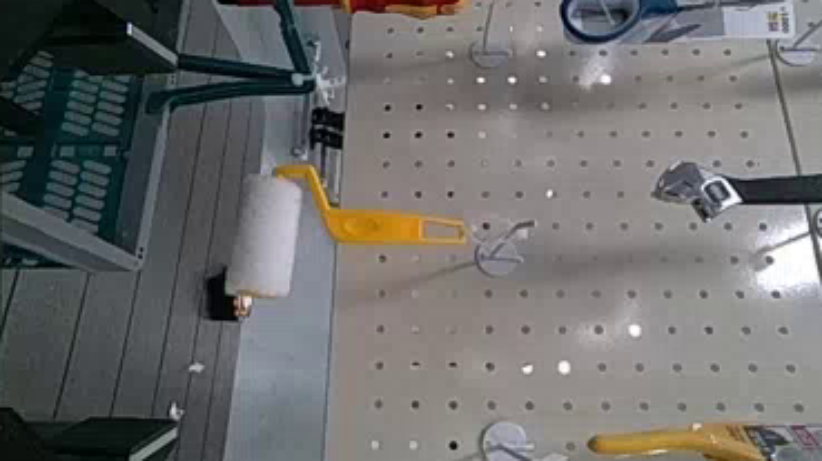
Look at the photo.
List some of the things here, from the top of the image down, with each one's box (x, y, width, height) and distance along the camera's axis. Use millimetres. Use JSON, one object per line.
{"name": "green plastic crate", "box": [0, 53, 143, 188], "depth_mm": 337}
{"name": "yellow paint roller", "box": [225, 165, 243, 153], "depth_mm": 317}
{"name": "white pegboard hook", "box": [474, 220, 63, 58], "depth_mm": 398}

